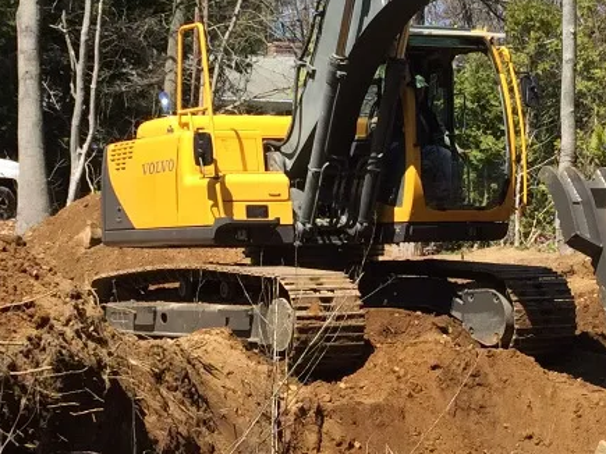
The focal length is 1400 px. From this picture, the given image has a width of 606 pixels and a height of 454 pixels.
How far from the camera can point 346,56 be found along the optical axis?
9.20m

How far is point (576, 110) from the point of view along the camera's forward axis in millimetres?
24425

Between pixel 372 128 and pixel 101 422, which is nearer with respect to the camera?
pixel 101 422

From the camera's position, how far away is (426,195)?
9.86 meters

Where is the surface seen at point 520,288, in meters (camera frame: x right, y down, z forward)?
(1.54, 0.44, 9.99)

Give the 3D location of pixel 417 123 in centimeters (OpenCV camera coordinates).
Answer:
(80, -73, 985)

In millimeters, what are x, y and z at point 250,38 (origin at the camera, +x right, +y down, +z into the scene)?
(-1122, -4007, 29642)

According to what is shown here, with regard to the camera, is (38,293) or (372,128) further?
(372,128)

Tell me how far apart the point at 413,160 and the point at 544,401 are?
190 centimetres

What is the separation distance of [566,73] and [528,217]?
2.69 m

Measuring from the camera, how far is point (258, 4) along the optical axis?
3007 centimetres

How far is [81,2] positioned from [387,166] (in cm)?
2328

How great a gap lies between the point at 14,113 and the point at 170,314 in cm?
2376

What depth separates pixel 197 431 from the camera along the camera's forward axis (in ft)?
28.0

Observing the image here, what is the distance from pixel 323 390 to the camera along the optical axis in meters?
9.03

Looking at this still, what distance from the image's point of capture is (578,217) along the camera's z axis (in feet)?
22.1

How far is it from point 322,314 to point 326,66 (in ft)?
5.42

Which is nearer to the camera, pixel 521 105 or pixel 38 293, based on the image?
pixel 38 293

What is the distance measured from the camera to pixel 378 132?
31.6 ft

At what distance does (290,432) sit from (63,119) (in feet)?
86.4

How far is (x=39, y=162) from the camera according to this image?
21246 millimetres
